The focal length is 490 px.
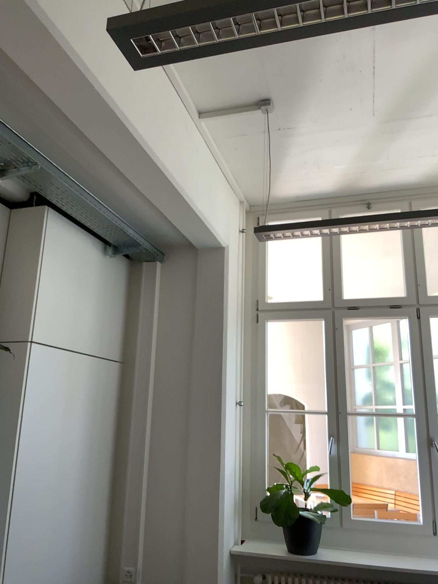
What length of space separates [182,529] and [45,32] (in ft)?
9.72

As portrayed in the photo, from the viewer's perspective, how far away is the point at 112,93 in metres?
2.12

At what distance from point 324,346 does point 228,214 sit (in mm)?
1284

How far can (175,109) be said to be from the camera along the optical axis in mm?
2770

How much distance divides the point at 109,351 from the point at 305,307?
5.19 feet

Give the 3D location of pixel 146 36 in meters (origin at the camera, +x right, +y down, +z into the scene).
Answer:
(-0.18, -0.61, 1.20)

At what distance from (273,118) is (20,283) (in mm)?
1805

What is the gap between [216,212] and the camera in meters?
3.59

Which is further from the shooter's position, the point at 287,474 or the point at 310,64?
the point at 287,474

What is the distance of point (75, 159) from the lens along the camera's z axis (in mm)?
2598

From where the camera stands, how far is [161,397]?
3562 mm

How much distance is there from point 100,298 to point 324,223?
172 cm

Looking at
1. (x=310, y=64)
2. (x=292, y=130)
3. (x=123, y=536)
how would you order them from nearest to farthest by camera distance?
(x=310, y=64)
(x=292, y=130)
(x=123, y=536)

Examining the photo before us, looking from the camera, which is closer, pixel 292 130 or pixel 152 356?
pixel 292 130

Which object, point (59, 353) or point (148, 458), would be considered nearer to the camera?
point (59, 353)

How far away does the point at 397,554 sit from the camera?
332 centimetres

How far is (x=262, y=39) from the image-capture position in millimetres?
1174

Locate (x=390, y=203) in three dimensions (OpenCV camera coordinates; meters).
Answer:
(1.41, -0.68, 4.00)

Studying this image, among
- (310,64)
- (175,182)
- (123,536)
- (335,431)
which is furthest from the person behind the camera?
(335,431)

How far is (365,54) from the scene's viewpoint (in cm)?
246

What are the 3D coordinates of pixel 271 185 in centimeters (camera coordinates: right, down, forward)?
(43, -81, 390)

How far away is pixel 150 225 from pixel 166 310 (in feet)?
2.27

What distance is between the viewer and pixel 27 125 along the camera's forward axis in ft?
7.56
